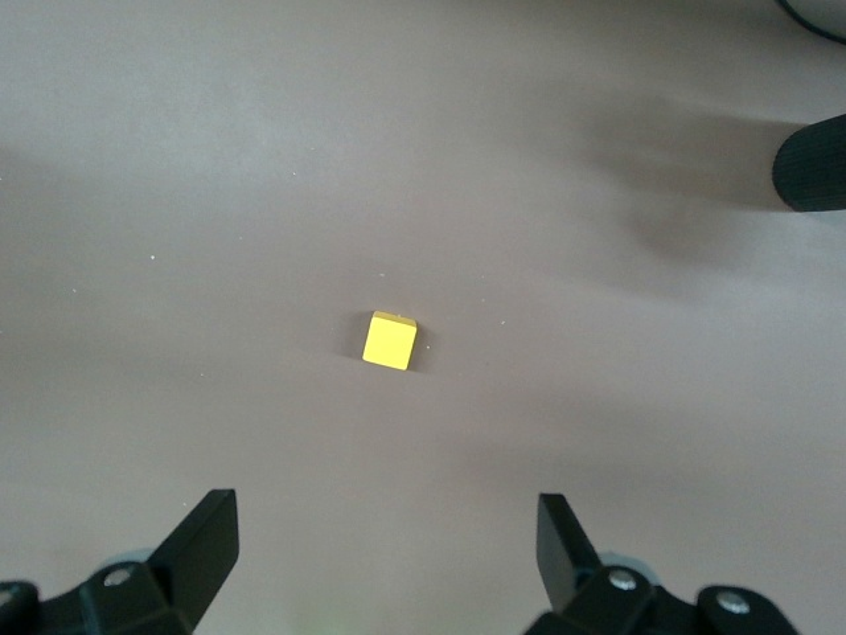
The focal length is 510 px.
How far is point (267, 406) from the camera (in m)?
0.620
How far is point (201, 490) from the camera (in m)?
0.637
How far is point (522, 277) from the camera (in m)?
0.596
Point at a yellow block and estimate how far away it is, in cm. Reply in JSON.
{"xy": [391, 334], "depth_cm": 55.3}
